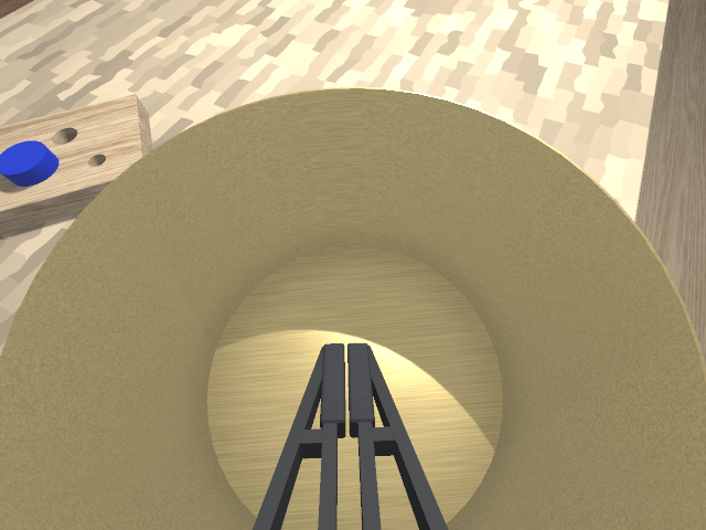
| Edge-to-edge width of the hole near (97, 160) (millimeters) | 17 mm |
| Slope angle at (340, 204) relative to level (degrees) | 83° |
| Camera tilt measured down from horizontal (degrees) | 61° |
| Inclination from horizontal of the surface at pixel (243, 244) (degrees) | 83° |
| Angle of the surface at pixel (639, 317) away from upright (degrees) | 2° |
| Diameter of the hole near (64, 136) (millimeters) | 26 mm |
